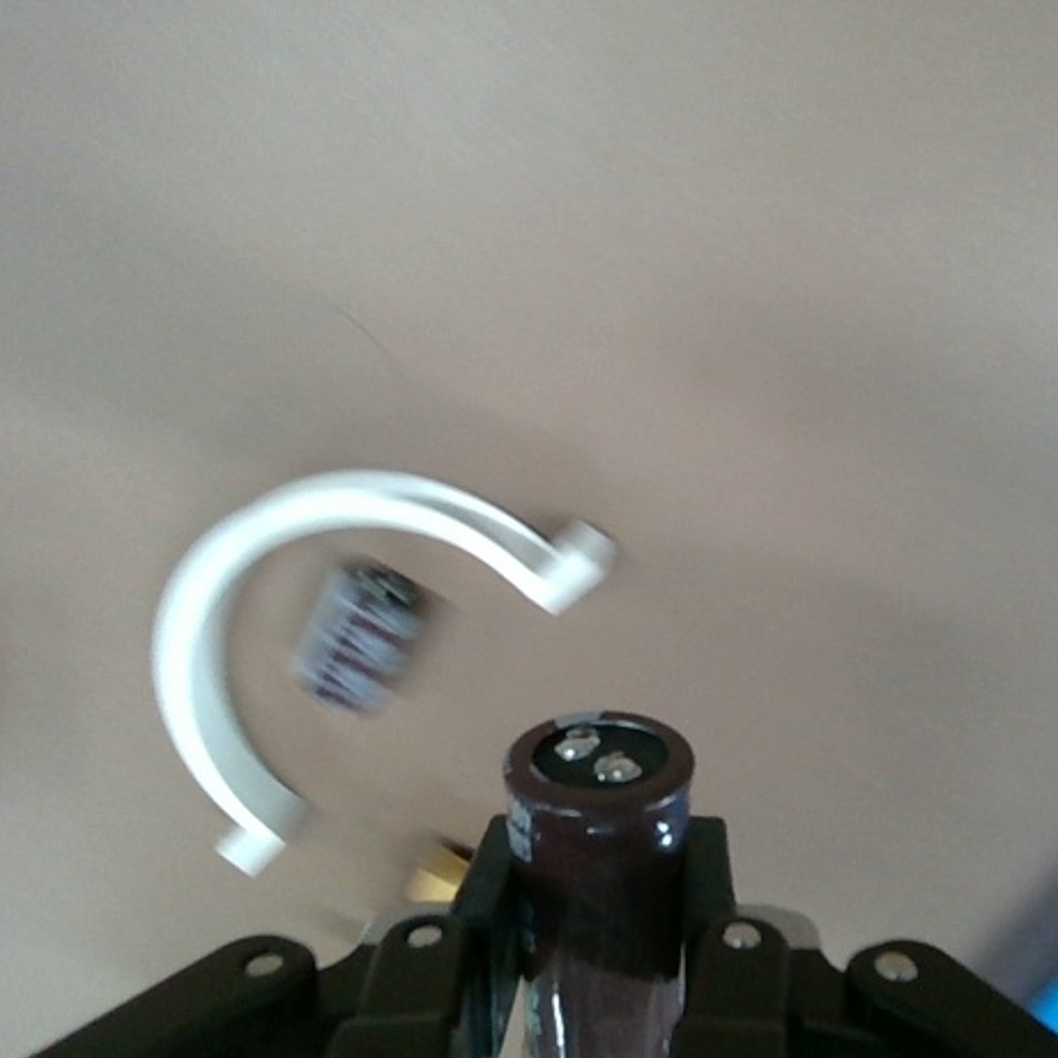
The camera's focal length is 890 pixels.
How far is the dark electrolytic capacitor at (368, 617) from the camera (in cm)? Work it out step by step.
True span ≈ 5.2 cm
Opposite edges: (329, 705), (390, 569)
Span in the image = √((390 - 329)² + (705 - 569)²) = 149 px
Distance from the camera = focal length · true span / span in the image = 890 · 5.2 / 149 = 31.1 cm
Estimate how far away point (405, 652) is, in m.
0.337
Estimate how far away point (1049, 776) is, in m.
0.347
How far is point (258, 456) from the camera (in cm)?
31.1
